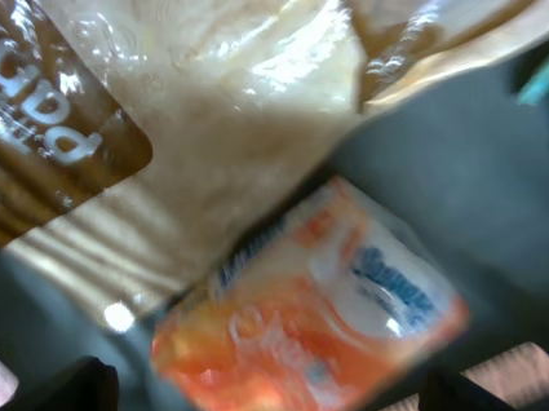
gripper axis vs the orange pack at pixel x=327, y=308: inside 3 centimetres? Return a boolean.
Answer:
True
